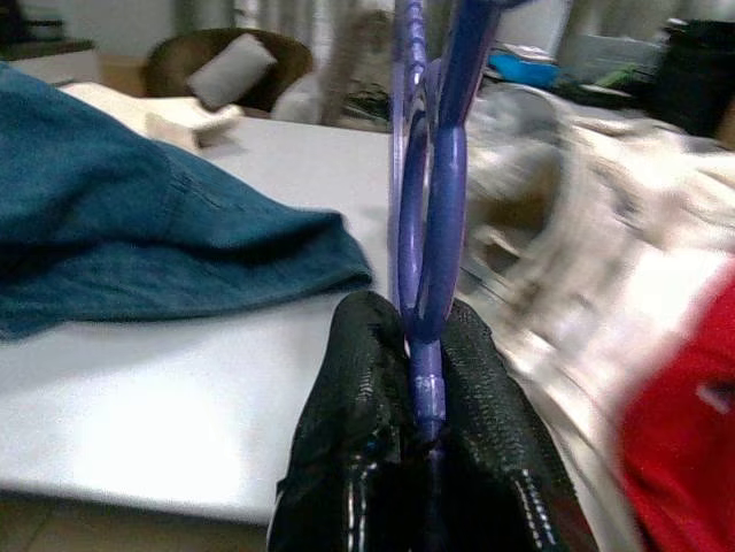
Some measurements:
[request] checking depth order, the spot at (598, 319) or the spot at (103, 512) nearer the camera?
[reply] The spot at (103, 512).
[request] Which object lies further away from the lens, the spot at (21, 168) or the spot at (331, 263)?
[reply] The spot at (331, 263).
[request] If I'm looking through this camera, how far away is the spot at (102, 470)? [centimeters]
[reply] 21.7 centimeters.
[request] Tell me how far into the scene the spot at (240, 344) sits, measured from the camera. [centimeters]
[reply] 29.9 centimeters.
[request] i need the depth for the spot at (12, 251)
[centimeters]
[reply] 26.9 centimeters.
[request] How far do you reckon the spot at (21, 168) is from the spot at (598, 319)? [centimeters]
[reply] 34.5 centimeters.
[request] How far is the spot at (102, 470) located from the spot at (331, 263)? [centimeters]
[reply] 19.3 centimeters.
